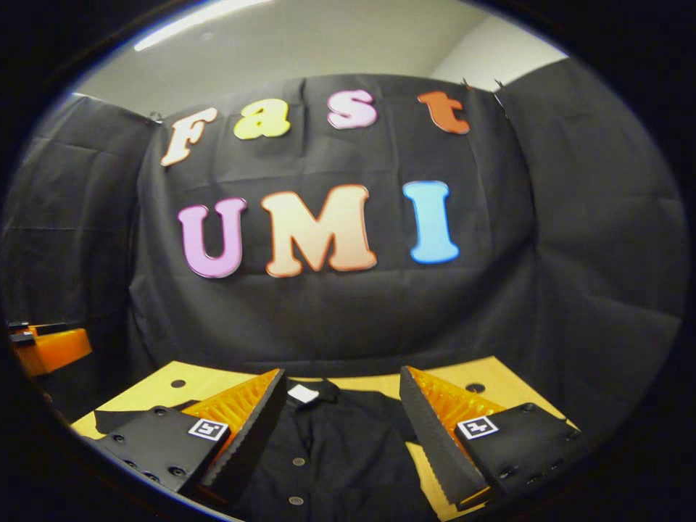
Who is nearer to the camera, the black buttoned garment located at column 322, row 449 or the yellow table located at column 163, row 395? The black buttoned garment.
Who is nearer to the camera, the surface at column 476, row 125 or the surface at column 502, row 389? The surface at column 502, row 389.
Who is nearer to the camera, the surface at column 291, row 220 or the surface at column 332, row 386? The surface at column 332, row 386.
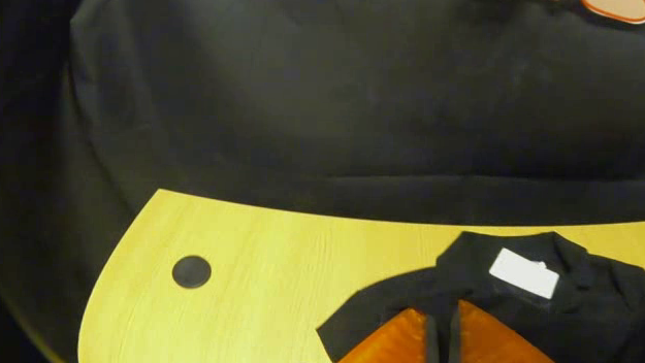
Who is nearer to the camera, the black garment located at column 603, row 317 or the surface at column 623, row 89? The black garment located at column 603, row 317.
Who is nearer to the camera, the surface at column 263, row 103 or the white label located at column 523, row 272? The white label located at column 523, row 272.
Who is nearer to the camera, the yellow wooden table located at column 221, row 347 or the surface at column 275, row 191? The yellow wooden table located at column 221, row 347.
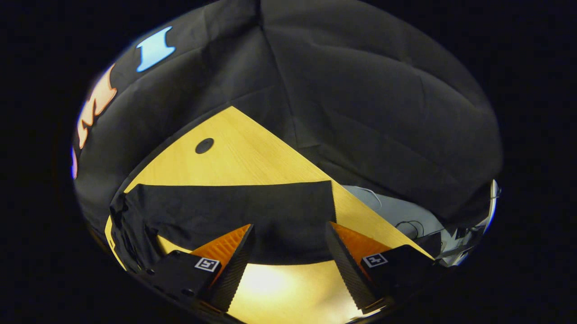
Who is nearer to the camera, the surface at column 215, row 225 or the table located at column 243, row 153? The surface at column 215, row 225.
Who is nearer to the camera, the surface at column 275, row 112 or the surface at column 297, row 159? The surface at column 297, row 159.
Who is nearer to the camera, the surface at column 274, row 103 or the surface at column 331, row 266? The surface at column 331, row 266.
